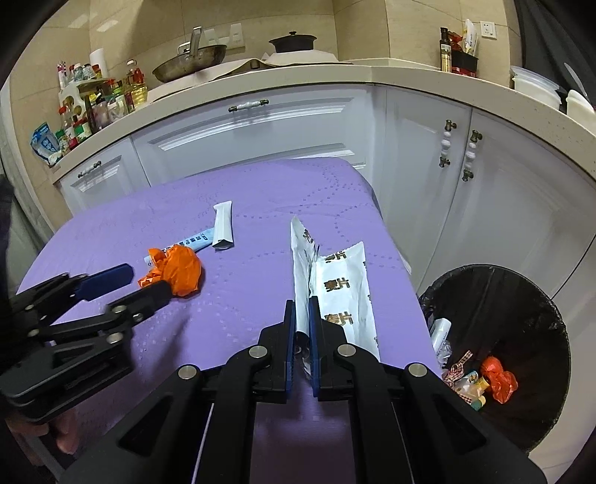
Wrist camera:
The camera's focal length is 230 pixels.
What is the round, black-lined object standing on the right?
It is a trash bin with some rubbish inside.

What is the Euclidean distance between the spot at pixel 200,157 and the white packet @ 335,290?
~0.674 metres

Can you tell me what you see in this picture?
Black gripper jaws are over a purple-covered table with wrappers and a crumpled orange item on it, beside a black-lined trash bin and in front of a kitchen counter with white cabinets.

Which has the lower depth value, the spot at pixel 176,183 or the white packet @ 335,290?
the white packet @ 335,290

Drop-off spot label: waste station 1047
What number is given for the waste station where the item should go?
The waste station number is 1047.

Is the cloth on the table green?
No, it's purple.

